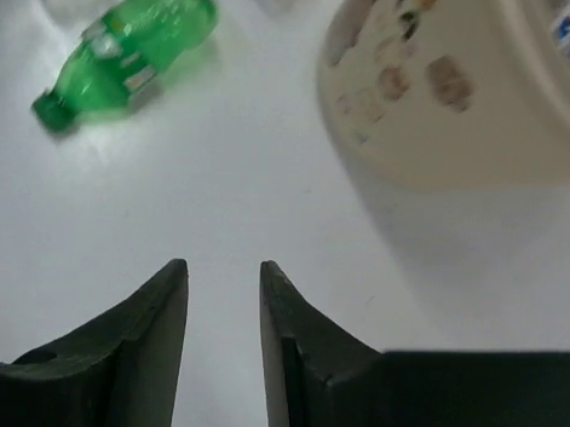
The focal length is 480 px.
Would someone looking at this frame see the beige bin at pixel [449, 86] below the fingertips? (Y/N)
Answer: N.
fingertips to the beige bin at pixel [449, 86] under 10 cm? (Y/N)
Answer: N.
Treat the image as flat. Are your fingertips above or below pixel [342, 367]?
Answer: Above.
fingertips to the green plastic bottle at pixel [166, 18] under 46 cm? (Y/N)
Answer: Y.
